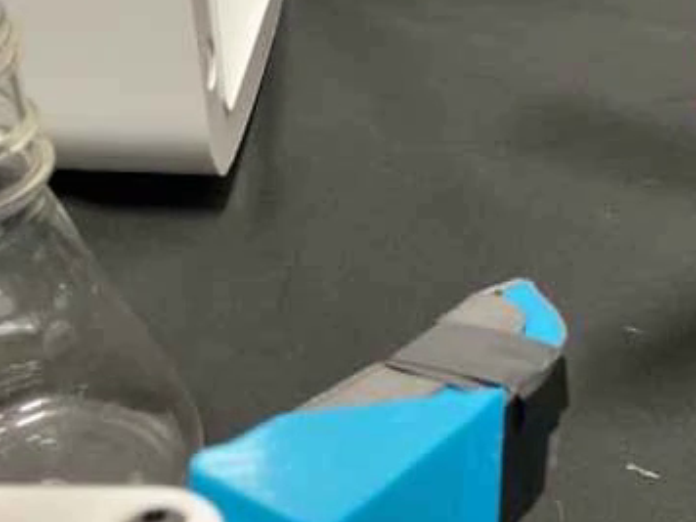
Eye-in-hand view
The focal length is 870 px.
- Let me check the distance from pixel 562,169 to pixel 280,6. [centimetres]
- 22.6 cm.
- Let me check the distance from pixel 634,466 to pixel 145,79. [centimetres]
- 20.0 cm.
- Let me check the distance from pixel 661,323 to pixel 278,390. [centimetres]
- 13.1 cm.
